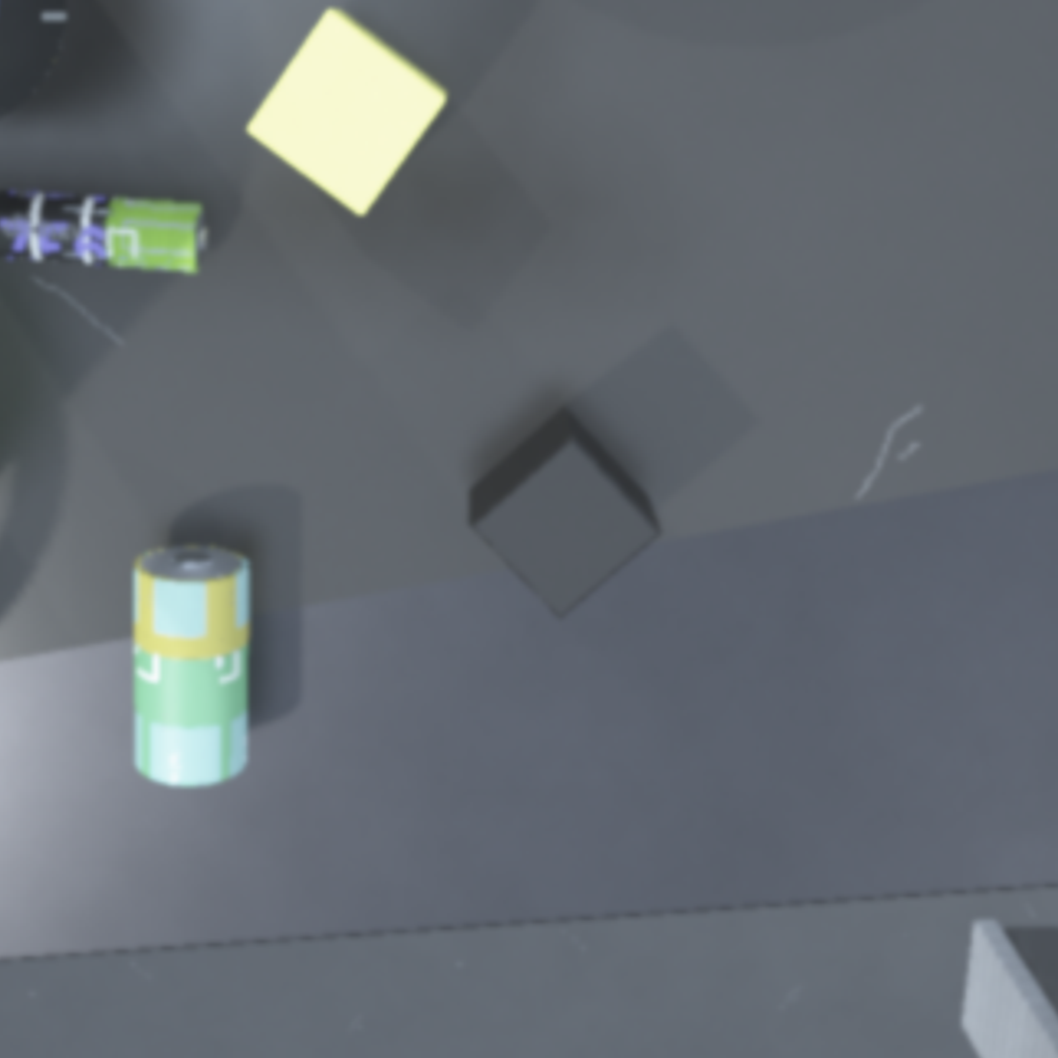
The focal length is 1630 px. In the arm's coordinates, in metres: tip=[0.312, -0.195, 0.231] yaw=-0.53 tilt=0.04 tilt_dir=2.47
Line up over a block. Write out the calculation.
Block: at (563, 514)
Where the gripper would land: (442, 394)
Error right in the picture ≈ 0.026 m
Error up in the picture ≈ -0.020 m
Picture right, in the arm's axes = (cos(yaw), sin(yaw)) = (cos(-0.53), sin(-0.53)) = (0.863, -0.506)
Picture up, in the arm's axes = (-sin(yaw), cos(yaw)) = (0.506, 0.863)
Move = error right * picture right + error up * picture up = 0.026 * (0.863, -0.506) + (-0.020) * (0.506, 0.863) = (0.012, -0.030) m
Target = tip + move = (0.312, -0.195) + (0.012, -0.030) = (0.324, -0.225) m
Distance to move = sqrt(0.012^2 + (-0.030)^2) = 0.032 m
Already lined up (within 0.02 m)? 0.032 >= 0.02, so no
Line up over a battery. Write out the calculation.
Battery: at (192, 665)
Where the gripper would land: (442, 394)
Error right in the picture ≈ -0.056 m
Error up in the picture ≈ -0.057 m
Picture right, in the arm's axes = (cos(yaw), sin(yaw)) = (cos(-0.53), sin(-0.53)) = (0.863, -0.506)
Picture up, in the arm's axes = (-sin(yaw), cos(yaw)) = (0.506, 0.863)
Move = error right * picture right + error up * picture up = -0.056 * (0.863, -0.506) + (-0.057) * (0.506, 0.863) = (-0.077, -0.021) m
Target = tip + move = (0.312, -0.195) + (-0.077, -0.021) = (0.235, -0.216) m
Distance to move = sqrt((-0.077)^2 + (-0.021)^2) = 0.080 m
Already lined up (within 0.02 m)? 0.080 >= 0.02, so no
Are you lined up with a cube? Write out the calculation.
Cube: at (346, 110)
Where the gripper would land: (442, 394)
Error right in the picture ≈ -0.019 m
Error up in the picture ≈ 0.064 m
Picture right, in the arm's axes = (cos(yaw), sin(yaw)) = (cos(-0.53), sin(-0.53)) = (0.863, -0.506)
Picture up, in the arm's axes = (-sin(yaw), cos(yaw)) = (0.506, 0.863)
Move = error right * picture right + error up * picture up = -0.019 * (0.863, -0.506) + 0.064 * (0.506, 0.863) = (0.016, 0.065) m
Target = tip + move = (0.312, -0.195) + (0.016, 0.065) = (0.328, -0.130) m
Distance to move = sqrt(0.016^2 + 0.065^2) = 0.067 m
Lined up (within 0.02 m)? 0.067 >= 0.02, so no
